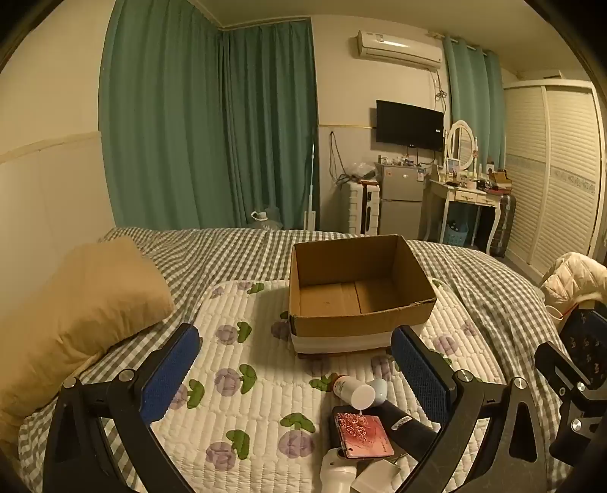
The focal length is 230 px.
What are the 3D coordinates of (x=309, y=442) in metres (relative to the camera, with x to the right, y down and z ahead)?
(0.019, 0.240, 0.237)

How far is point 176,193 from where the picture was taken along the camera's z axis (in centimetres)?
133.0

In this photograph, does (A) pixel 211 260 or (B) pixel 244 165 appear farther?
(B) pixel 244 165

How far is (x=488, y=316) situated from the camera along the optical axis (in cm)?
34.0

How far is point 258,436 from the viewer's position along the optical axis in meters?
0.24

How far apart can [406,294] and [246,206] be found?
223.7 centimetres

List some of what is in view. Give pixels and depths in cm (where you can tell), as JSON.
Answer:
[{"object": "black tube", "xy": [406, 424], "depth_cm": 20.8}, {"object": "floral quilted mat", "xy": [246, 379], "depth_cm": 31.7}, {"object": "tan pillow", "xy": [76, 310]}, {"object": "pale blue case", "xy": [379, 388], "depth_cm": 27.9}, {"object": "white bottle", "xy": [352, 390], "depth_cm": 26.3}, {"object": "pink patterned case", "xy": [364, 434], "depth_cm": 21.7}]

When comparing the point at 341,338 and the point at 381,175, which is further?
the point at 381,175

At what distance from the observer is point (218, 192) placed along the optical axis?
2022 millimetres

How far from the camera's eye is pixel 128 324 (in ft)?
0.87

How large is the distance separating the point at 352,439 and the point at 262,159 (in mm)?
2373

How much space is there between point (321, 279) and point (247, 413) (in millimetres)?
307

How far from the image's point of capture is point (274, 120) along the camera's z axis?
2006 mm

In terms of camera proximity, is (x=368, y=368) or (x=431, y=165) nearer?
(x=368, y=368)

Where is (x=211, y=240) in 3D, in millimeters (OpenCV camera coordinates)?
(-255, -59, 688)

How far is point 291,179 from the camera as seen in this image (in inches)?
90.04

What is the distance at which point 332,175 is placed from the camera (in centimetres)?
217.0

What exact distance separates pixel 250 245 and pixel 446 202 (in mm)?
1852
